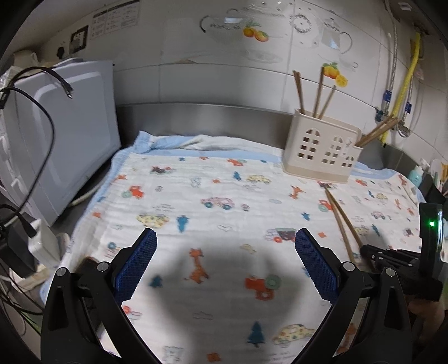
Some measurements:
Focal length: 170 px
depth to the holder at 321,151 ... 13.2 inches.
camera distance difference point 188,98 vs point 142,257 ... 12.9 inches.
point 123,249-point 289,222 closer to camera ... Point 123,249.
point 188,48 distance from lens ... 13.0 inches.
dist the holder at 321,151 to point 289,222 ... 7.3 inches.
